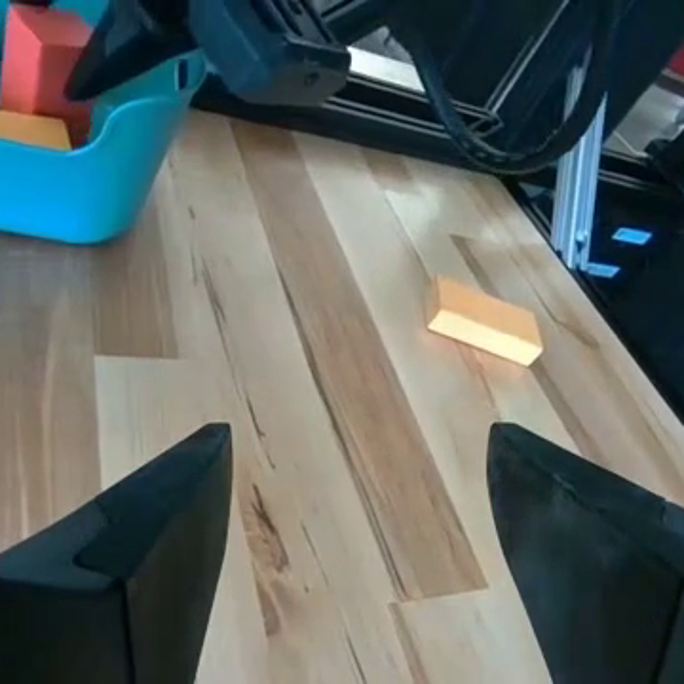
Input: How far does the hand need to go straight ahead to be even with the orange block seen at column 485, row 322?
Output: Approx. 20.3 centimetres.
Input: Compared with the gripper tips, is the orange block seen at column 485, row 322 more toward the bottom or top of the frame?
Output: Top.
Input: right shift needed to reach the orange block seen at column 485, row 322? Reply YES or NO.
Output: YES.
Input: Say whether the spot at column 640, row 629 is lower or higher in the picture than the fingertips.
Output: Lower.
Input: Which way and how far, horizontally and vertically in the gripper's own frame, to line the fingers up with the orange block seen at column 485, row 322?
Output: Right 7.8 centimetres / down 4.0 centimetres.
